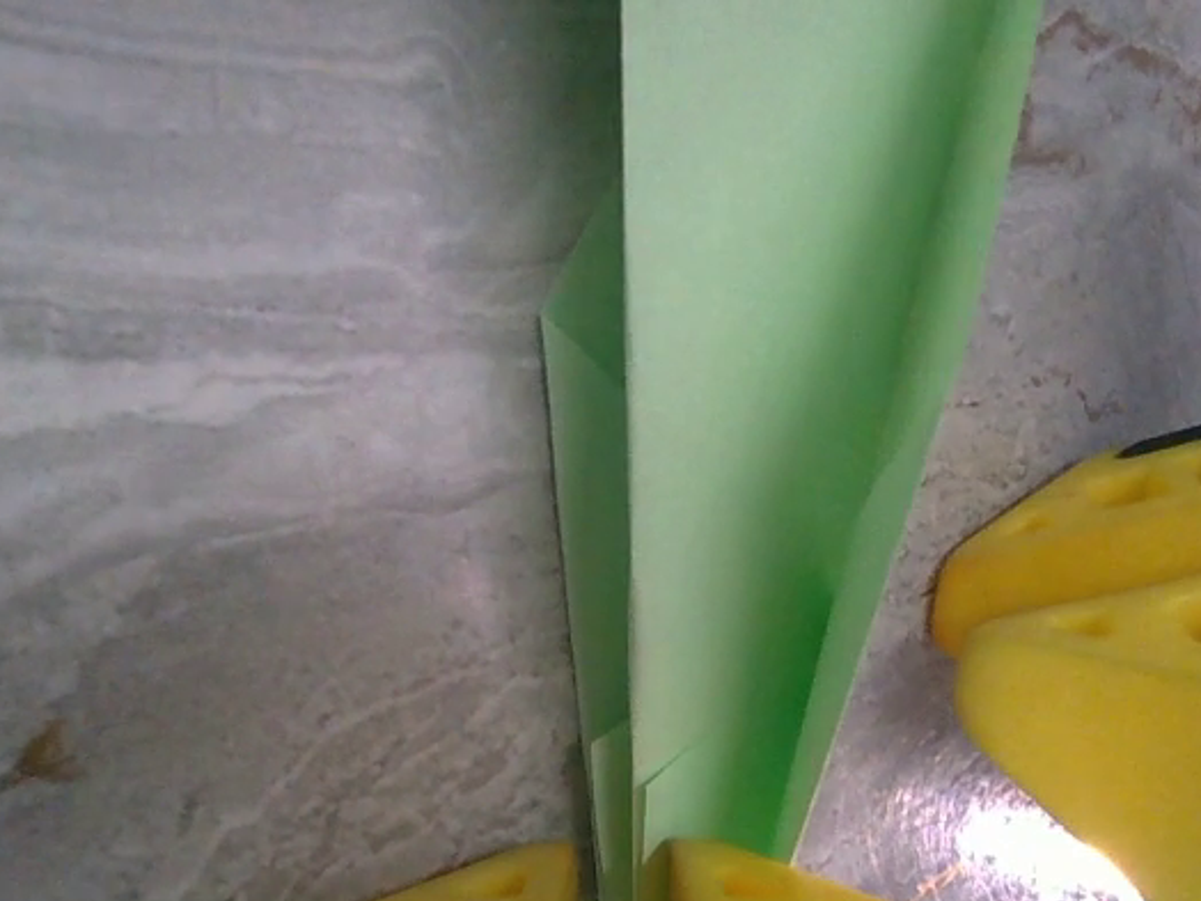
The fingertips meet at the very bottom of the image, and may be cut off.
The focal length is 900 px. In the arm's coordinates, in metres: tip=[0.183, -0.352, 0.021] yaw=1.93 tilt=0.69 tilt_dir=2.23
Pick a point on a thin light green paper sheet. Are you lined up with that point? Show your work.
Thin light green paper sheet: at (762, 308)
Where the gripper would land if lowered straight down: (614, 885)
Error right in the picture ≈ 0.021 m
Error up in the picture ≈ 0.057 m
Picture right, in the arm's axes = (cos(yaw), sin(yaw)) = (cos(1.93), sin(1.93)) = (-0.352, 0.936)
Picture up, in the arm's axes = (-sin(yaw), cos(yaw)) = (-0.936, -0.352)
Move = error right * picture right + error up * picture up = 0.021 * (-0.352, 0.936) + 0.057 * (-0.936, -0.352) = (-0.061, 0.000) m
New position = tip + move = (0.183, -0.352) + (-0.061, 0.000) = (0.122, -0.352) m
Length of the move = sqrt((-0.061)^2 + 0.000^2) = 0.061 m
Lined up (within 0.02 m)? 0.061 >= 0.02, so no
